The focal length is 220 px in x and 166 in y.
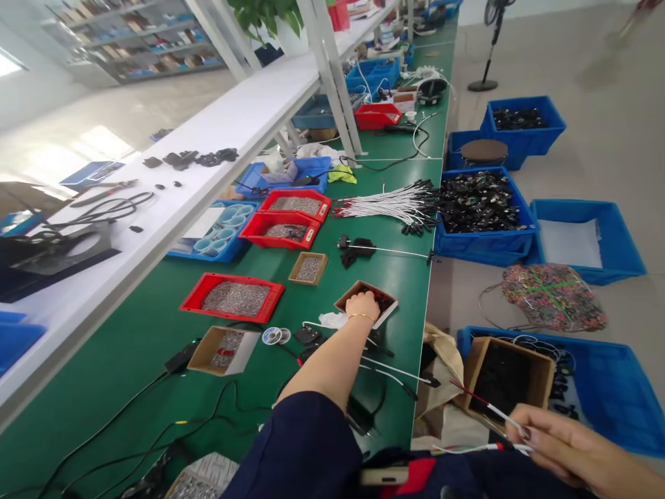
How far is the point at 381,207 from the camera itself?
0.868m

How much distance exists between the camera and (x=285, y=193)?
0.968 meters

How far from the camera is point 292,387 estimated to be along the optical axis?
0.983 ft

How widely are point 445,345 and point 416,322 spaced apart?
22.9 cm

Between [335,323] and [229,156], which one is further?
[335,323]

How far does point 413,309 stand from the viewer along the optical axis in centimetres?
65.6

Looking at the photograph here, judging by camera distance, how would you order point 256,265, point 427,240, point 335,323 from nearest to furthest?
1. point 335,323
2. point 427,240
3. point 256,265

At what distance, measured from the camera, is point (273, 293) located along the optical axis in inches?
29.92

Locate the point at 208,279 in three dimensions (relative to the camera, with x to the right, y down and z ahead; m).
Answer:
(-0.401, 0.130, 0.806)

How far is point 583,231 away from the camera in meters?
1.241

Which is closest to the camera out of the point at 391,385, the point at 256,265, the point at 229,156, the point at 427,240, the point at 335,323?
the point at 229,156

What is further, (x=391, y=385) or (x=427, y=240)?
(x=427, y=240)

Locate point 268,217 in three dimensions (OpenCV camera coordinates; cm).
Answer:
(-24.8, -16.9, 93.2)

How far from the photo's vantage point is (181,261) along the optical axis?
1008mm

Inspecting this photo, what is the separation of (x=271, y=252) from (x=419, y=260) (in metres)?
0.566

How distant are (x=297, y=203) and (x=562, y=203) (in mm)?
1538

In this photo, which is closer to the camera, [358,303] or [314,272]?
[358,303]

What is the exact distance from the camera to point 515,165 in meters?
1.569

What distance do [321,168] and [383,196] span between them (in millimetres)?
391

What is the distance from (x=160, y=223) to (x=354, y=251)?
0.526 m

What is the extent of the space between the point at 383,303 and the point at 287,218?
571 millimetres

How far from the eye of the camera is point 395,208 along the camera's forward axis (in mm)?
847

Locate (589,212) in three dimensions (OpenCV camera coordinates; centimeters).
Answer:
(157.3, -30.6, 114.4)
